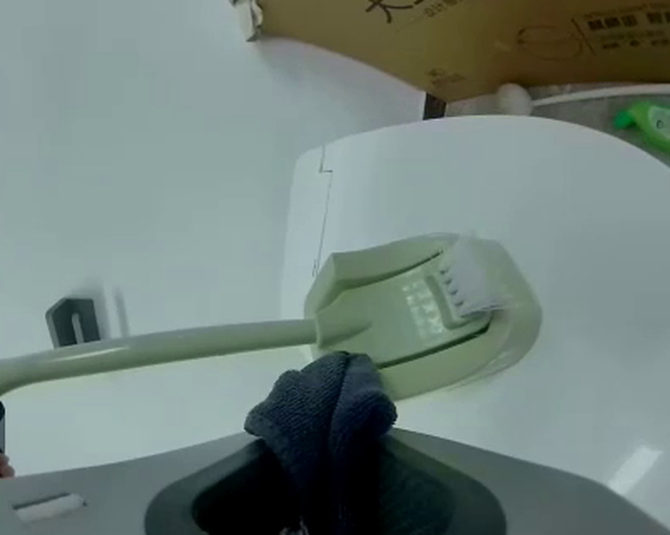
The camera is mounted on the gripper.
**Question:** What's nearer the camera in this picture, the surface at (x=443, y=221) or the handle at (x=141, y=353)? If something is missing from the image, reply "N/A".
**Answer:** The handle at (x=141, y=353)

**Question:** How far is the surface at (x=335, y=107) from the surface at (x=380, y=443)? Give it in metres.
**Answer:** About 0.770 m

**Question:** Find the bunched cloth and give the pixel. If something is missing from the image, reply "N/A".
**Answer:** (x=323, y=433)

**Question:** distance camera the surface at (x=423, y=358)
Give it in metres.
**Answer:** About 0.126 m

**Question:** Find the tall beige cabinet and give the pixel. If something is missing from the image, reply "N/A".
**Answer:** N/A

